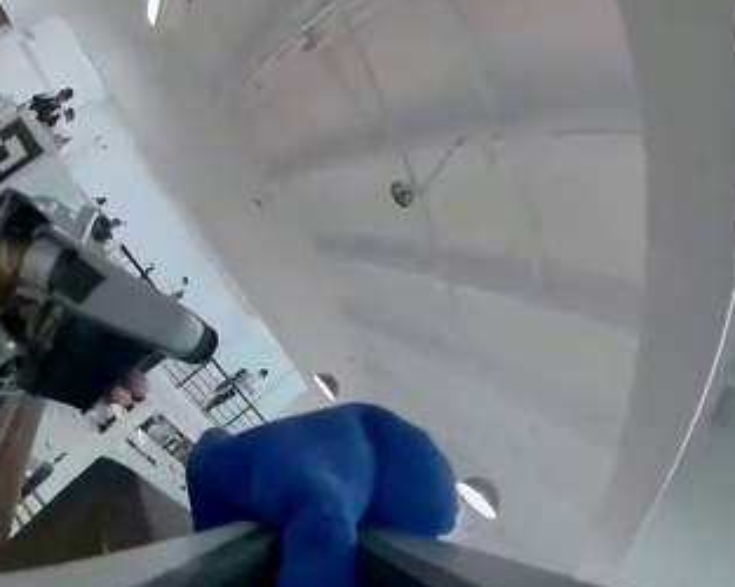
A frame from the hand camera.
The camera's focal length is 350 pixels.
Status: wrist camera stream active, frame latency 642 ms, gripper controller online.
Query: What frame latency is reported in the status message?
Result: 642 ms
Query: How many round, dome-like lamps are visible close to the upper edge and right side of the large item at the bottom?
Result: Two lamps
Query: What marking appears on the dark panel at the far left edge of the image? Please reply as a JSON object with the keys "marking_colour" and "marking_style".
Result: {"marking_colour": "white", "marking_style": "angular lines"}
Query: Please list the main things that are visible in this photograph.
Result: The view contains a soft blue item, gripper jaws, a grey mechanical device, ceiling lamps, a railing and a pale ceiling.
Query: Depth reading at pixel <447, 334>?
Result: 11.7ft.
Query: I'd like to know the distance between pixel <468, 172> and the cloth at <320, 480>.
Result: 8.9ft.
